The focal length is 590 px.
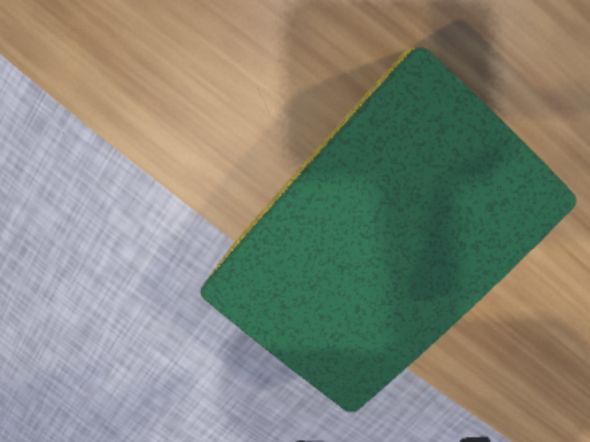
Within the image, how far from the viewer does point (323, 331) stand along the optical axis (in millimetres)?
169

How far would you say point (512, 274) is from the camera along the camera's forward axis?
19.6 cm

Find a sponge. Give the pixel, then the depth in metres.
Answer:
(388, 233), 0.158 metres

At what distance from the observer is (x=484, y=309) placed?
7.92 inches

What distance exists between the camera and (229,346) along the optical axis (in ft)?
0.722

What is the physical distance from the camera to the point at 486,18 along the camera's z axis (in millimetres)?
173

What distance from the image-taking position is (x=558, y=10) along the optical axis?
0.168 meters

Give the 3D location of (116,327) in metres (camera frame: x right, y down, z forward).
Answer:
(-0.071, 0.042, 0.225)

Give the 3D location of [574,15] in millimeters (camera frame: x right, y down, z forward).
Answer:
(90, -67, 168)

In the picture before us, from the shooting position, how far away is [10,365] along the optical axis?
0.241m

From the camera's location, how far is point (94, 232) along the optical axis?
0.214 m

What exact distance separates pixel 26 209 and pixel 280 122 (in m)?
0.107
